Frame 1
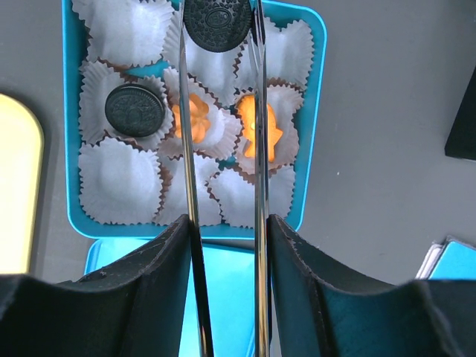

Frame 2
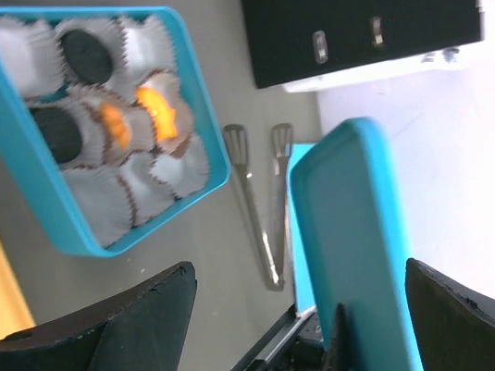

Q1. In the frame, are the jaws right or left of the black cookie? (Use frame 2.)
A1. right

